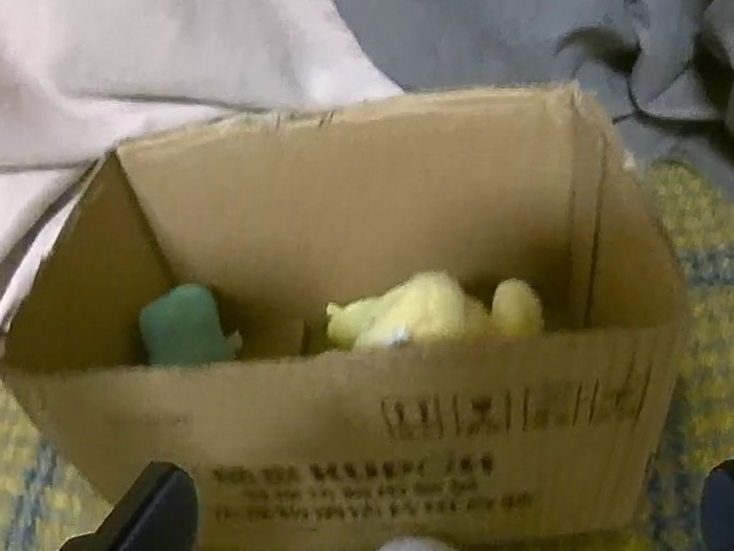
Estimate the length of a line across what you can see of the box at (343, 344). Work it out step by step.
Physical size ≈ 19.5 cm
Endpoints: (330, 113), (356, 548)
Size in the image = sqrt((356 - 330)^2 + (548 - 113)^2) = 436 px
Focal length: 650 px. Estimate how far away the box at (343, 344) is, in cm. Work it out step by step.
Distance from the camera = focal length * physical size / size in the image = 650 * 19.5 / 436 = 29.1 cm
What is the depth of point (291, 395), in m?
0.19
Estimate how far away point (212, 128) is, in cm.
28.6
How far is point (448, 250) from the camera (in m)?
0.34
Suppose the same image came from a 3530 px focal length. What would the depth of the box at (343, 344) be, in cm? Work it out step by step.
Distance from the camera = focal length * physical size / size in the image = 3530 * 19.5 / 436 = 157.9 cm
